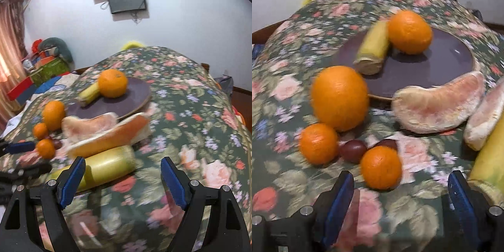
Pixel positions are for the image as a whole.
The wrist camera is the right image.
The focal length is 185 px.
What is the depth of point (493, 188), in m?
0.120
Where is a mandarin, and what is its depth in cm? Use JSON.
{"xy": [381, 168], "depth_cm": 13.4}
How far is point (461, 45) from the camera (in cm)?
25.7
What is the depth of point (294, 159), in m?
0.152
